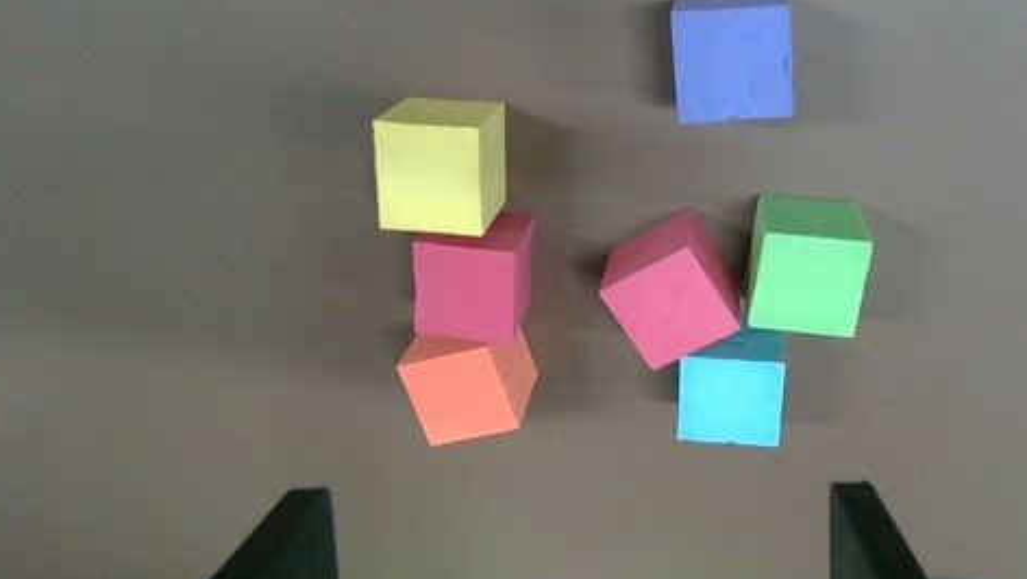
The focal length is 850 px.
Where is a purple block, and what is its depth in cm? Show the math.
Position in the image: (734, 48)
Edges: (673, 60), (792, 53)
Size in pixels = √((792 − 673)² + (60 − 53)²) = 119 px
Physical size ≈ 6.0 cm
Depth = focal length × physical size / size in pixels = 850 × 6.0 / 119 = 42.9 cm
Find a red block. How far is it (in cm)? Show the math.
Position in the image: (468, 390)
Edges: (408, 391), (532, 388)
Size in pixels = √((532 − 408)² + (391 − 388)²) = 124 px
Physical size ≈ 7.6 cm
Depth = focal length × physical size / size in pixels = 850 × 7.6 / 124 = 52.1 cm
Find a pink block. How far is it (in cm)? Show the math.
Position in the image: (666, 284)
Edges: (639, 234), (699, 348)
Size in pixels = √((699 − 639)² + (348 − 234)²) = 129 px
Physical size ≈ 7.7 cm
Depth = focal length × physical size / size in pixels = 850 × 7.7 / 129 = 50.7 cm
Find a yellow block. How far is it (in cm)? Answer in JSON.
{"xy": [440, 151], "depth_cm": 45.4}
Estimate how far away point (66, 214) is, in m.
0.556
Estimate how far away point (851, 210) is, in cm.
49.4
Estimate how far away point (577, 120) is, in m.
0.504
